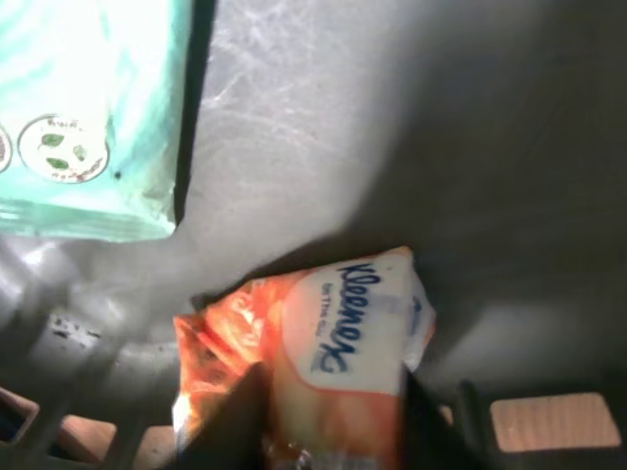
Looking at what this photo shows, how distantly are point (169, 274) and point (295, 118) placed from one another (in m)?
0.06

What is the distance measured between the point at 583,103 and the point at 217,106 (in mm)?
71

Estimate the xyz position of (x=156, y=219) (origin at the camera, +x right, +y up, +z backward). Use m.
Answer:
(-0.036, 0.003, -0.098)

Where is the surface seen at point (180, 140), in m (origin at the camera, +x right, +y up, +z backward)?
(-0.029, 0.021, -0.093)

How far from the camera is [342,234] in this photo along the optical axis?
10.3 cm

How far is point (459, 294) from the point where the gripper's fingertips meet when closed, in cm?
4.3

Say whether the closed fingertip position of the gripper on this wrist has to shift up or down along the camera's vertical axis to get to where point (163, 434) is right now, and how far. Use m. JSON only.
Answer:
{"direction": "down", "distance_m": 0.028}

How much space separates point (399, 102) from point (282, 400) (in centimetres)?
6.1

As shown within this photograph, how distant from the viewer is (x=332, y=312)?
8.3 centimetres

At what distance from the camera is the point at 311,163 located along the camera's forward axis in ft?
0.30

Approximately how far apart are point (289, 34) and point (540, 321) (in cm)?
9.1

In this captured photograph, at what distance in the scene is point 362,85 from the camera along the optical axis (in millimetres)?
82

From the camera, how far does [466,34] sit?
0.07 m

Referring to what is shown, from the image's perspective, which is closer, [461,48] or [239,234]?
[461,48]

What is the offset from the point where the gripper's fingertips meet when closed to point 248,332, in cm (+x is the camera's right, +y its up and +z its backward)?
(-1.6, 1.0, -0.8)

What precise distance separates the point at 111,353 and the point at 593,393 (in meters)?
0.14

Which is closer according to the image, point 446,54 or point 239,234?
point 446,54

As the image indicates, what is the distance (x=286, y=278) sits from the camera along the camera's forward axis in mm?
101

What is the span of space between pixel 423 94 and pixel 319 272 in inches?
1.71

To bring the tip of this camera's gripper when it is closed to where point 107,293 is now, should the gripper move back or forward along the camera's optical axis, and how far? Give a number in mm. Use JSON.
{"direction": "forward", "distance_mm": 32}

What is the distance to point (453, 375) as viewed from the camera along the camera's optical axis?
11.5cm

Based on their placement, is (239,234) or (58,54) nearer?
(58,54)

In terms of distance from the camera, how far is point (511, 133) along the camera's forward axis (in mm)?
83

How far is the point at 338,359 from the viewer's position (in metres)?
0.08

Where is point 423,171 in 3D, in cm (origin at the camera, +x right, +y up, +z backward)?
(2.4, 1.4, -9.1)
